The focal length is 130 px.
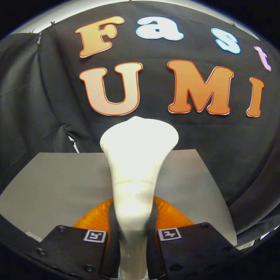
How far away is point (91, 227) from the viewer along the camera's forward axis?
0.065 m

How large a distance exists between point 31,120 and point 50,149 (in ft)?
0.838

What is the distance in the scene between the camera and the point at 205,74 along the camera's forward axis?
0.506m

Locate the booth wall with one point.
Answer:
(8, 108)

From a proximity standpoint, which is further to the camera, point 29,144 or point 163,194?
point 29,144

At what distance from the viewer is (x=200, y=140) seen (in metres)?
0.693

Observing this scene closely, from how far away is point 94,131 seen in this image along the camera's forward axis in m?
0.806

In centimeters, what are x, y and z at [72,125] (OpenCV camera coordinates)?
(-46.0, -12.3, 78.8)

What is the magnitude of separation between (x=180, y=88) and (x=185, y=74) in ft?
0.313

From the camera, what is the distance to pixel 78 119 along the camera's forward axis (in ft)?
2.552

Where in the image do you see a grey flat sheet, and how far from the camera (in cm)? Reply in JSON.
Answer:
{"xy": [55, 187], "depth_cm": 22.5}

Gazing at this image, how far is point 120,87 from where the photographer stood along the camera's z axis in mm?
616

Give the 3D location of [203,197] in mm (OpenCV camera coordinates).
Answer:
(120, 120, 192)

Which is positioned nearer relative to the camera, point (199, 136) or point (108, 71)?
point (108, 71)

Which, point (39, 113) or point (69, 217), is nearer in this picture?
point (69, 217)

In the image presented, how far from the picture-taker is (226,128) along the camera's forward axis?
62.3cm

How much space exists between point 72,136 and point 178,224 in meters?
0.940

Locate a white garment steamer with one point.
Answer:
[135,163]

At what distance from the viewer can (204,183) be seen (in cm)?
22.6

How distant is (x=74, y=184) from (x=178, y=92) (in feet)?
2.031
